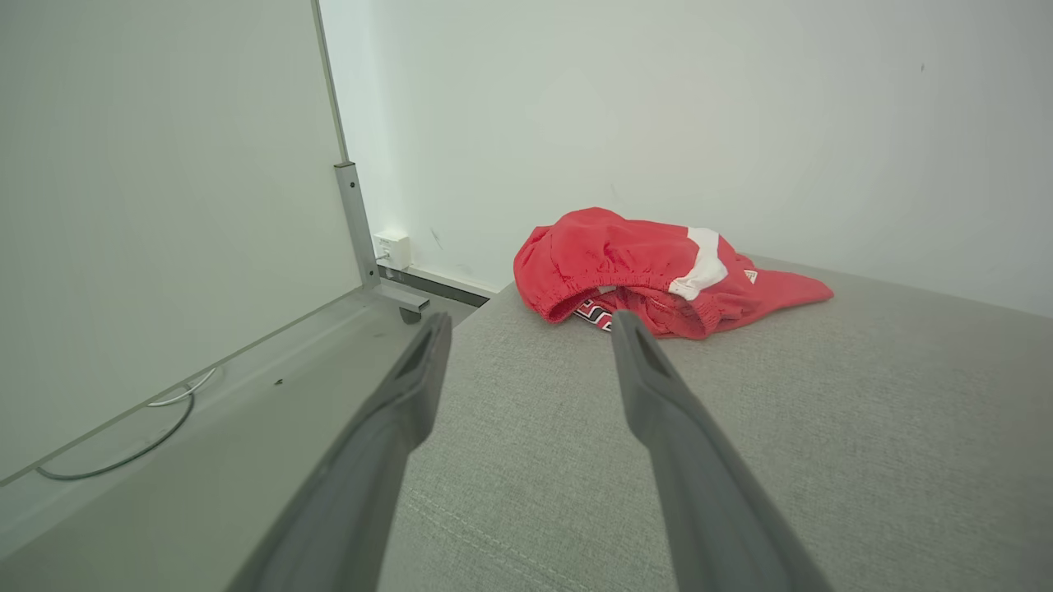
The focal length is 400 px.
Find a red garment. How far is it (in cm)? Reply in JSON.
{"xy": [656, 270], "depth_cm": 34.9}
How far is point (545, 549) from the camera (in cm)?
22.5
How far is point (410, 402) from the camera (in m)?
0.08
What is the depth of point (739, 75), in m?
0.57
